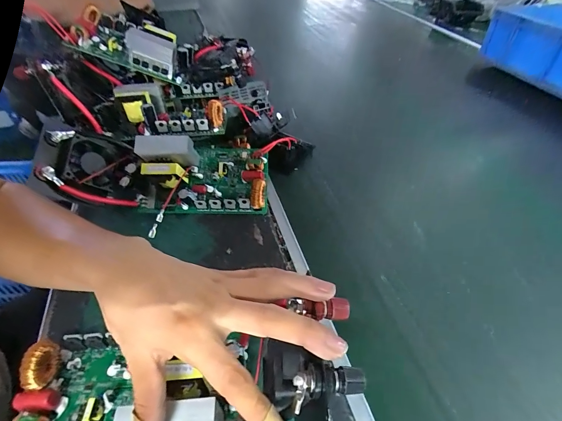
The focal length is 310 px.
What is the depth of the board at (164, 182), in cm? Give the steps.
Endpoints: (34, 170), (267, 205)
Physical size ≈ 32.0 cm
Size in pixels = sqrt((267 - 34)^2 + (205 - 170)^2) = 236 px
Depth = focal length * physical size / size in pixels = 310 * 32.0 / 236 = 42.0 cm
